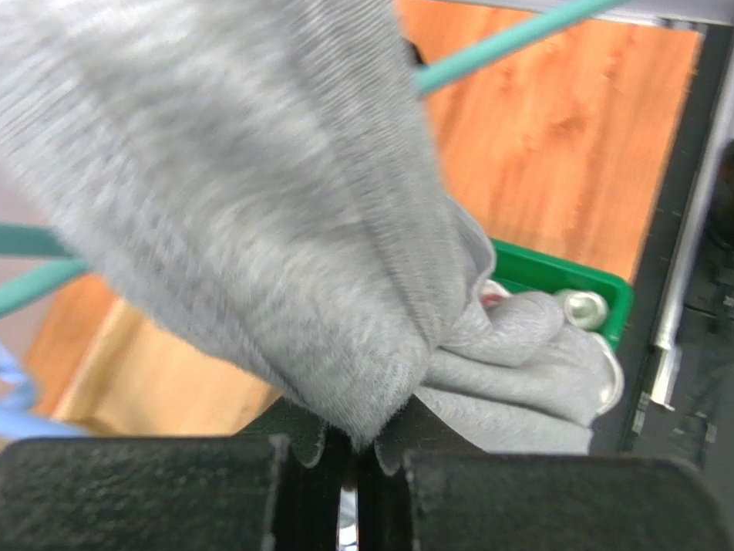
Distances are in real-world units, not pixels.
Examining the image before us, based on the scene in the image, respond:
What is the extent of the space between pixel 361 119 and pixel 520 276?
1.601ft

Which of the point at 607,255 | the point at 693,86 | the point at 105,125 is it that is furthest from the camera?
the point at 693,86

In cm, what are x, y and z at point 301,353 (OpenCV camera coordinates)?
(-1.2, 1.4, 8.8)

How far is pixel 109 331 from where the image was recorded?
2.011 ft

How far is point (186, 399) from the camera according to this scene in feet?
1.98

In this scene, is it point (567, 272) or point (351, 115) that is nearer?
point (351, 115)

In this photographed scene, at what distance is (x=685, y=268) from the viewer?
0.53 meters

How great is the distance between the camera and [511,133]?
627 mm

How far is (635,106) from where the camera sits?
1.978ft

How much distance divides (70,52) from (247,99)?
26mm

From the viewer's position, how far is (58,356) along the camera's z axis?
66.9 cm

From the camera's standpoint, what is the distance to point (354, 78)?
0.297 feet

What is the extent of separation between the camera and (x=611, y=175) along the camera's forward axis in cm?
58.3

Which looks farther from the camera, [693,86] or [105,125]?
[693,86]

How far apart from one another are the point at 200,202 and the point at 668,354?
1.807 feet

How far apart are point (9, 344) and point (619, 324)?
0.75 meters

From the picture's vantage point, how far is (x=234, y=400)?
58.9 centimetres

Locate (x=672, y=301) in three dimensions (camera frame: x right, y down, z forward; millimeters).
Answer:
(319, 27, 526)

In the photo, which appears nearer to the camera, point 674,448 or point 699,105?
point 674,448

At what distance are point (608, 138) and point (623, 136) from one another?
0.052 ft

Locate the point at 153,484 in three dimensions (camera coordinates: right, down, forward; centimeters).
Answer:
(-1.3, 1.3, 3.1)

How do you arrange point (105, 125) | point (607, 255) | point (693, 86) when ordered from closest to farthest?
point (105, 125), point (607, 255), point (693, 86)

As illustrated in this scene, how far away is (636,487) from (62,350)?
0.78m
